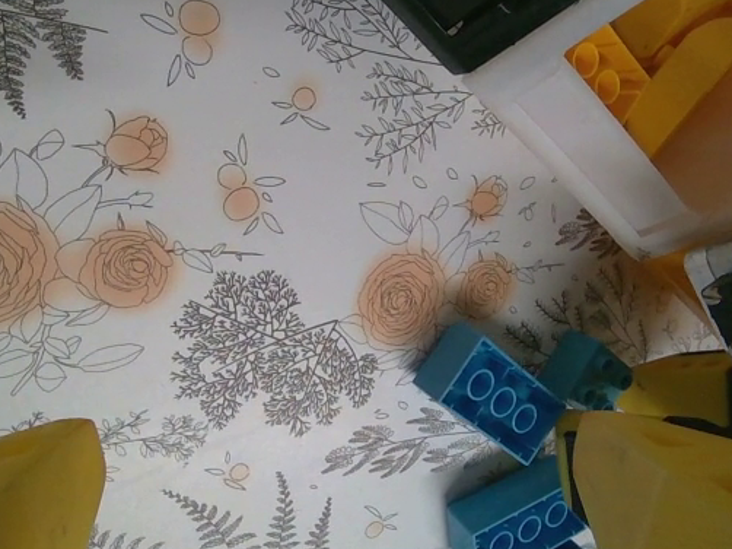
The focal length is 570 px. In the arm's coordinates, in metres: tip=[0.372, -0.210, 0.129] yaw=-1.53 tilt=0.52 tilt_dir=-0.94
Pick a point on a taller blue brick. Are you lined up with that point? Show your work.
Taller blue brick: pixel (518, 517)
Going straight down, the gripper lands at: (195, 285)
Gap right in the image ≈ 0.133 m
Gap up in the image ≈ -0.121 m
Image right, in the arm's axes = (cos(yaw), sin(yaw)) = (cos(-1.53), sin(-1.53)) = (0.041, -0.999)
Image up, in the arm's axes = (-sin(yaw), cos(yaw)) = (0.999, 0.041)
Move = gap right * image right + gap up * image up = 0.133 * (0.041, -0.999) + (-0.121) * (0.999, 0.041) = (-0.115, -0.138) m
Target = tip + move = (0.372, -0.210) + (-0.115, -0.138) = (0.257, -0.348) m
Distance to move = sqrt((-0.115)^2 + (-0.138)^2) = 0.180 m
Lined up (within 0.02 m)? 0.180 >= 0.02, so no
